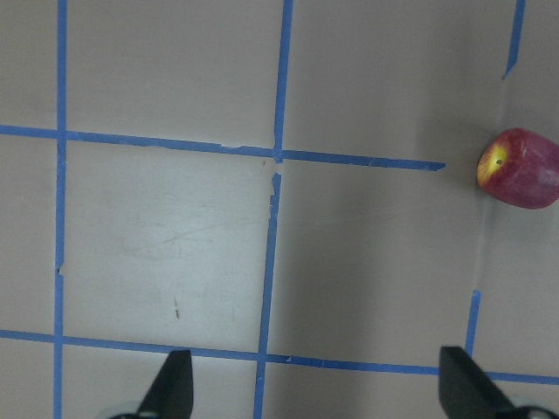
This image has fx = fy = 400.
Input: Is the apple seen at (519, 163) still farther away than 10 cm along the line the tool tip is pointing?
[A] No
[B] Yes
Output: [B]
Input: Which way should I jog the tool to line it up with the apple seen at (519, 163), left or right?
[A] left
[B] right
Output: [B]
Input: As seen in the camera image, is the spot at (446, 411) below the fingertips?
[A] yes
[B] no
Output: [A]
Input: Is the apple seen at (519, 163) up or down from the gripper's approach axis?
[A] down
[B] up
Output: [B]
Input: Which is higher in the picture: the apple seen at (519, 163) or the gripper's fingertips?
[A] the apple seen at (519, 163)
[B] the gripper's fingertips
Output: [A]
